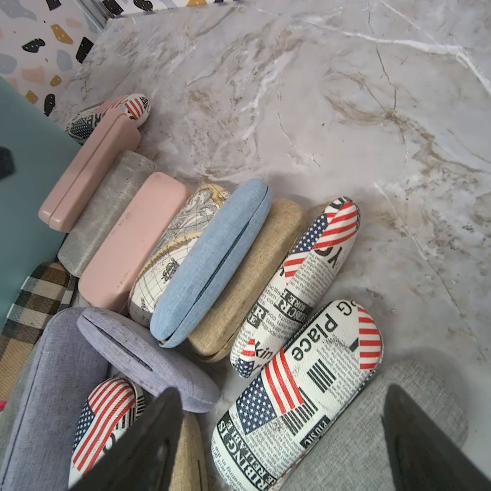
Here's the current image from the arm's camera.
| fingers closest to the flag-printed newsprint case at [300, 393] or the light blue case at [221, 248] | flag-printed newsprint case |
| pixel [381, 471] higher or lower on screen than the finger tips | lower |
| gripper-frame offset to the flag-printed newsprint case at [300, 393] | 1.2 cm right, then 9.5 cm down, then 7.4 cm forward |
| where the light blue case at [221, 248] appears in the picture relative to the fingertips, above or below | above |
